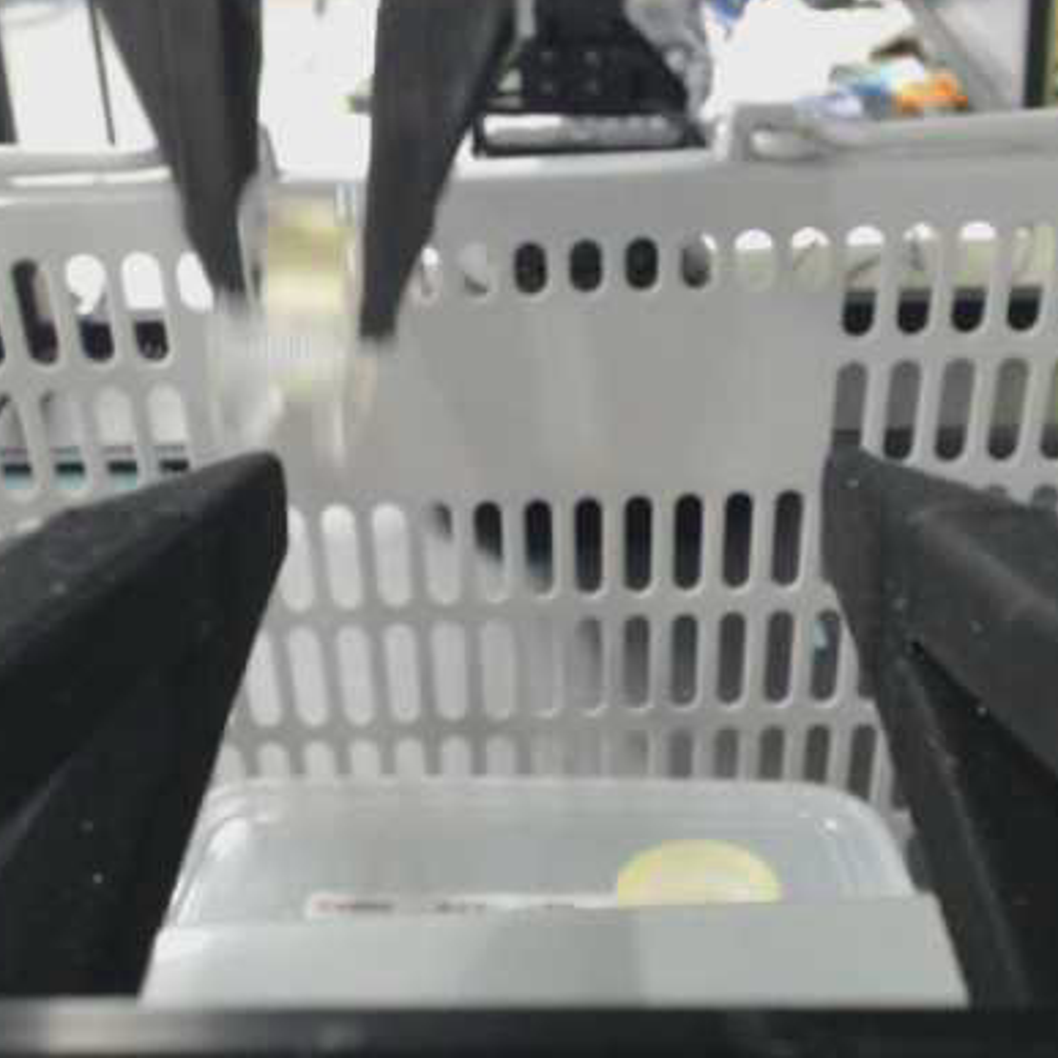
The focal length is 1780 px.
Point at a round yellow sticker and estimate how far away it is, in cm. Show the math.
Position in the image: (673, 873)
Opposite edges: (618, 874), (771, 870)
Size in the image = sqrt((771 - 618)^2 + (874 - 870)^2) = 153 px
True size ≈ 3.6 cm
Distance from the camera = focal length * true size / size in the image = 1780 * 3.6 / 153 = 41.9 cm
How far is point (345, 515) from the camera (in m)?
0.44
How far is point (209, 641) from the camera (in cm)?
13.4
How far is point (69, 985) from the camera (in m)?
0.12
